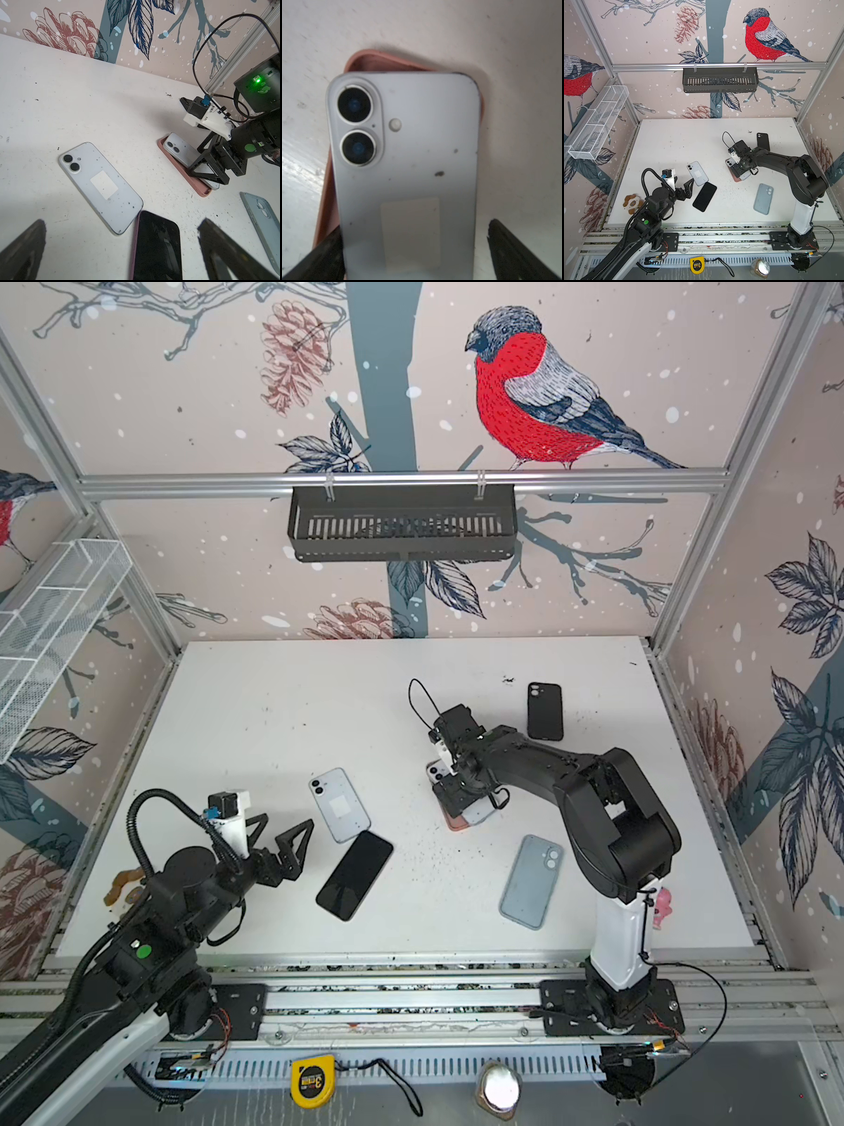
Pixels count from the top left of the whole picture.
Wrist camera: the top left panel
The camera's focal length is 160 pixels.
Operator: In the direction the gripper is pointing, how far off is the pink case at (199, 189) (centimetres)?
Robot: 18
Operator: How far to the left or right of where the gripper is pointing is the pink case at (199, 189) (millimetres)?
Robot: 165 right
